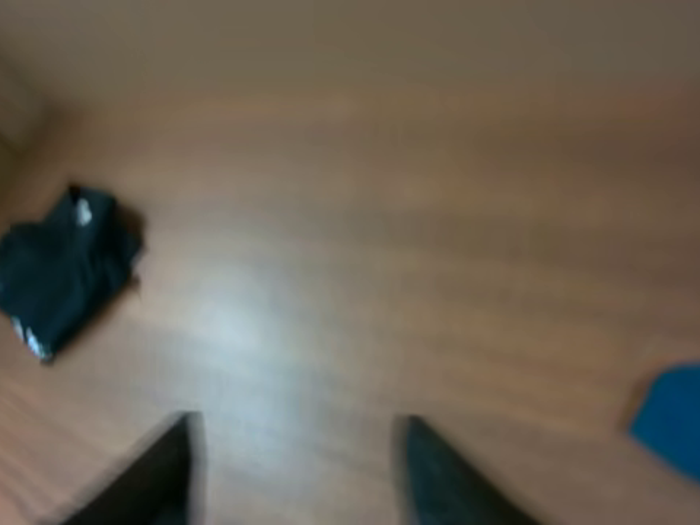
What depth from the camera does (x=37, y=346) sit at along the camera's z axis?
1.832 ft

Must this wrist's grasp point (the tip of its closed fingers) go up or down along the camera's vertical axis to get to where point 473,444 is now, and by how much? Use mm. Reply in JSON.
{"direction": "down", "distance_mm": 117}

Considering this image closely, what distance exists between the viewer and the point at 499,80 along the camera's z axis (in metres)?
0.58

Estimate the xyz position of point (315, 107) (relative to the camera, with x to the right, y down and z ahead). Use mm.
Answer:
(-49, -218, 662)

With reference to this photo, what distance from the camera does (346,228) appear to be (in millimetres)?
548

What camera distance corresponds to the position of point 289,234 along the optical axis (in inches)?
22.25

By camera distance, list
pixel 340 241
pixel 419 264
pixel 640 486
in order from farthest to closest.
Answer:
1. pixel 340 241
2. pixel 419 264
3. pixel 640 486

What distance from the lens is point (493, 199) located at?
20.22 inches

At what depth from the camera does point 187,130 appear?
0.72 m

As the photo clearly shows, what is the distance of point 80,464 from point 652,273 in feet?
1.96

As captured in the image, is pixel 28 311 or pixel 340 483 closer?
pixel 340 483

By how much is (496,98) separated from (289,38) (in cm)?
26.8

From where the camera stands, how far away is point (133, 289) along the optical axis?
0.59 meters

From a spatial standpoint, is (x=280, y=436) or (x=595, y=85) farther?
(x=595, y=85)

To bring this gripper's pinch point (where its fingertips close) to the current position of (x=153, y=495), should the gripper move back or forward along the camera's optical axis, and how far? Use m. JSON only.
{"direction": "back", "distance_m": 0.033}

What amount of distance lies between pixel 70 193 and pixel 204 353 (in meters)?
0.35

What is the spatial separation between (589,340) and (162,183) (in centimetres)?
57.5

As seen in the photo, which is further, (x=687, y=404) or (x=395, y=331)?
(x=395, y=331)

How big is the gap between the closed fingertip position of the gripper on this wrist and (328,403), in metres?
0.37

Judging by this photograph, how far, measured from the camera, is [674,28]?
18.55 inches

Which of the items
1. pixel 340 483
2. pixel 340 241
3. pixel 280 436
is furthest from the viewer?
pixel 340 241

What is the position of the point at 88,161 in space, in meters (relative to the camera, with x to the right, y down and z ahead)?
(-0.441, -0.171, 0.758)

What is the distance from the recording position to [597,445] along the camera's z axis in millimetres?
383

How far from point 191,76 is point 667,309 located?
0.68 metres

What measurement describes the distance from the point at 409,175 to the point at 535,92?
177 millimetres

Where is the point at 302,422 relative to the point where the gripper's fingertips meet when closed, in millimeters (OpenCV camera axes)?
(-37, 118, 356)

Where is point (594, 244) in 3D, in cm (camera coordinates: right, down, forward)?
(22.7, -1.7, 46.1)
